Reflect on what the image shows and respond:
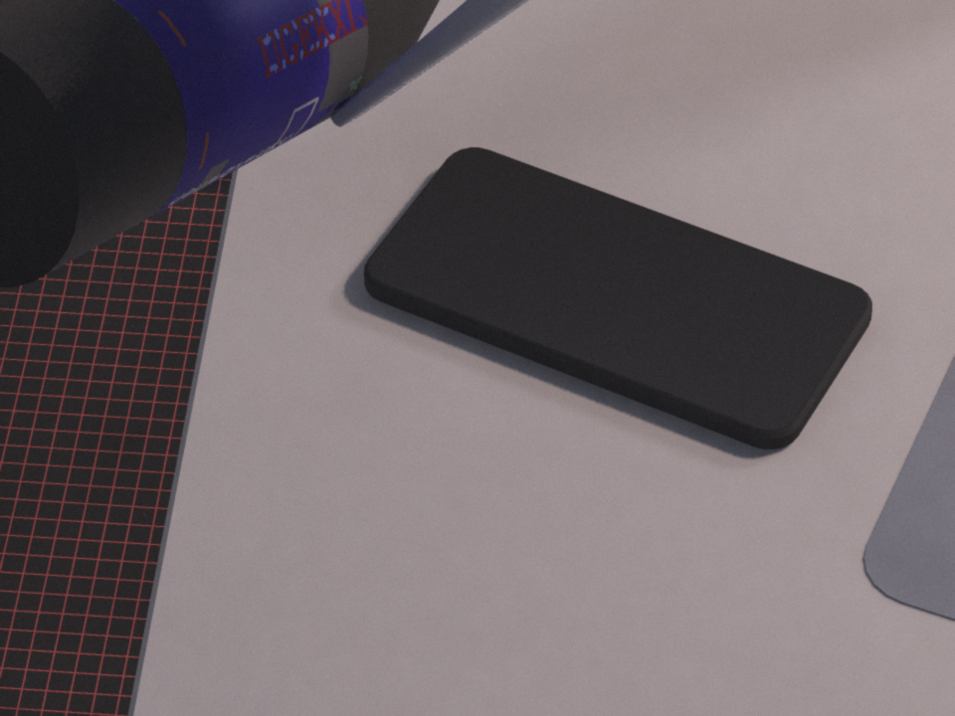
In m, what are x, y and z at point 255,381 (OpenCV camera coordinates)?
(-0.070, 0.007, 1.123)

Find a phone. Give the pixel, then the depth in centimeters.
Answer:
[621,296], 113.6 centimeters

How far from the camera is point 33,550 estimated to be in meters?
1.858

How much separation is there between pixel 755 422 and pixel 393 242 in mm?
138

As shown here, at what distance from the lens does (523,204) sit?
116.5 centimetres

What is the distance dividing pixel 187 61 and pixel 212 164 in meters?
0.029

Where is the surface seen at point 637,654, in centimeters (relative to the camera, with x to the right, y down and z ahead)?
(4.7, 8.7, 104.7)

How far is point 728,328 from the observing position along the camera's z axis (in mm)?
1126

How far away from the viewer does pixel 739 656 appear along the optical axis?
104.7 centimetres

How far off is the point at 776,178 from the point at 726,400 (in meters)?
0.110

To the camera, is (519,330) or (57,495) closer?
(519,330)

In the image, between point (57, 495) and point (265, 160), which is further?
point (57, 495)

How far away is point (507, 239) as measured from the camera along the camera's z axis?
1154mm

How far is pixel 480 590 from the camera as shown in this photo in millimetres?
1064

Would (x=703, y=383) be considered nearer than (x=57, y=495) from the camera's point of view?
Yes

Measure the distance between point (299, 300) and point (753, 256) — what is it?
0.483 ft

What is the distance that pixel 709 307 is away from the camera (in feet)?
3.715

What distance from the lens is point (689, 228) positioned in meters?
1.157
